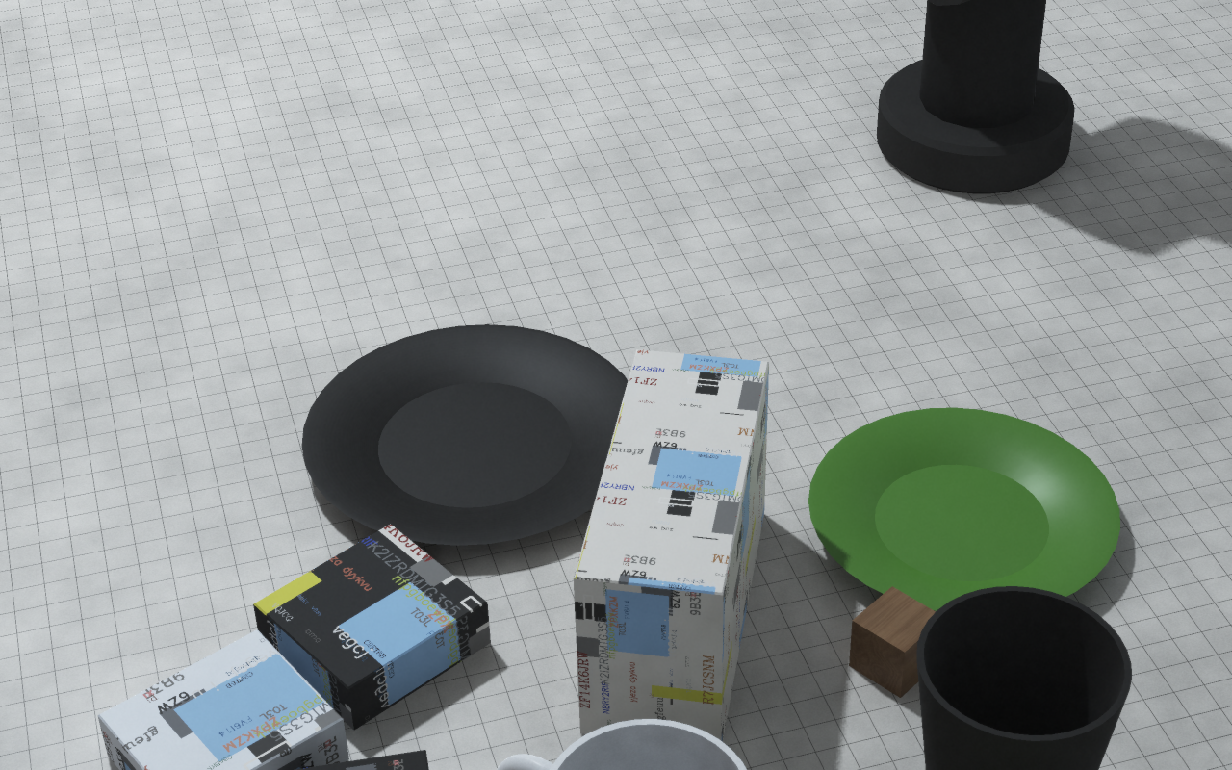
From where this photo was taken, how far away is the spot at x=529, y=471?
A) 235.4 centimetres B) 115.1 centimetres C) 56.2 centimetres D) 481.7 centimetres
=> B)
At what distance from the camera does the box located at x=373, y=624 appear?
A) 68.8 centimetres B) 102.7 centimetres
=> B)
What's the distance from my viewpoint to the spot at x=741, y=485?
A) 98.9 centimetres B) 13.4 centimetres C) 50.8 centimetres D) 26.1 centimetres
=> A)
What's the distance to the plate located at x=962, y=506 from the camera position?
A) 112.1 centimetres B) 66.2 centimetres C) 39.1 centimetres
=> A)
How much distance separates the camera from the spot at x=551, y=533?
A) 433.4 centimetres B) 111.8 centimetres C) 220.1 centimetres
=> B)
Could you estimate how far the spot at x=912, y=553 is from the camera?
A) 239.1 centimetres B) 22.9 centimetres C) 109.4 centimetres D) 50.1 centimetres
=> C)
